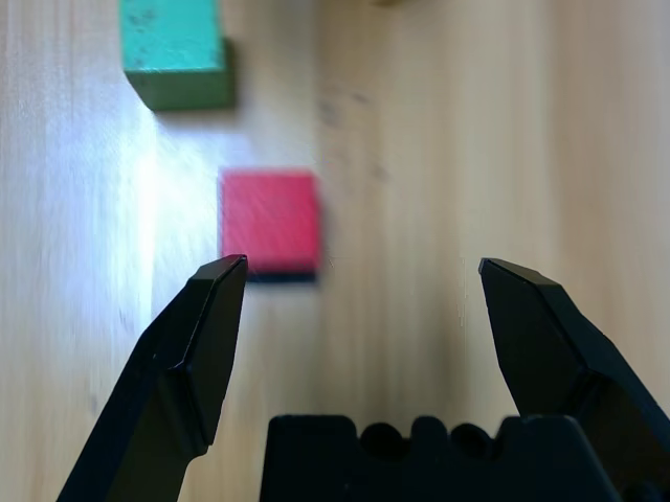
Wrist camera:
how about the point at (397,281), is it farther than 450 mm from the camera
No.

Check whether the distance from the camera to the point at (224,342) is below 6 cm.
No.

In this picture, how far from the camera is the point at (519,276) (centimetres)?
10.7 cm.

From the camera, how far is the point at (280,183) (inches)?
6.7 in.

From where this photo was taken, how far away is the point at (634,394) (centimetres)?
7.3 cm.

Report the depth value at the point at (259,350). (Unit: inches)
7.8 in.

